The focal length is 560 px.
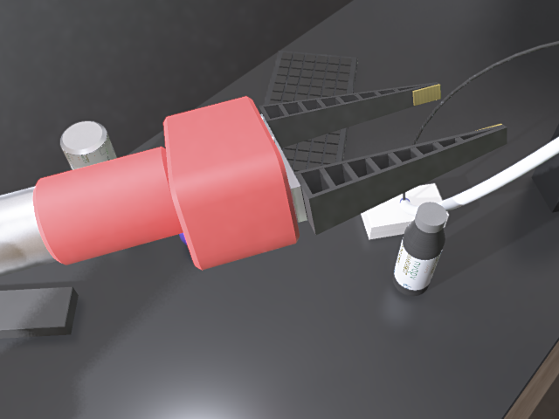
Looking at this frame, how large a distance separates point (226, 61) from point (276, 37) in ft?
0.58

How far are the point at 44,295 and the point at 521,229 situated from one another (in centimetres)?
58.5

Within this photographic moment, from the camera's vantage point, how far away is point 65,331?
637 millimetres

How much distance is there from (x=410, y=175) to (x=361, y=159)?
2.9 cm

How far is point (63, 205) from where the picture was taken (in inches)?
12.43

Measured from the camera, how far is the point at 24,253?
322mm

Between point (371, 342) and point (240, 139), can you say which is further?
point (371, 342)

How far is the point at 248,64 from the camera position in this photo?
57.69 inches

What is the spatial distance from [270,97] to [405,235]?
354 millimetres

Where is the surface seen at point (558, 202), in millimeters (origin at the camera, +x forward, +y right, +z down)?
(707, 350, -9)

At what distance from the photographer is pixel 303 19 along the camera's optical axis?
5.034ft

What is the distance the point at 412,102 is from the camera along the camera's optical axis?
397 millimetres

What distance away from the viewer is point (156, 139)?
2.710 ft

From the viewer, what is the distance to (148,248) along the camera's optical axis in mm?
713

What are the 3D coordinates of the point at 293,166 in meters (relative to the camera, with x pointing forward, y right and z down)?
(0.769, 0.019, -0.059)

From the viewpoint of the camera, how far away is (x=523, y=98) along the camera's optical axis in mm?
855

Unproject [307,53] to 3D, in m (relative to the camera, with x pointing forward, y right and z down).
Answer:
(0.912, 0.046, -0.252)

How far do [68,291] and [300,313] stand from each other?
0.27 m

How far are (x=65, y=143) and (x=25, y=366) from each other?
251 mm
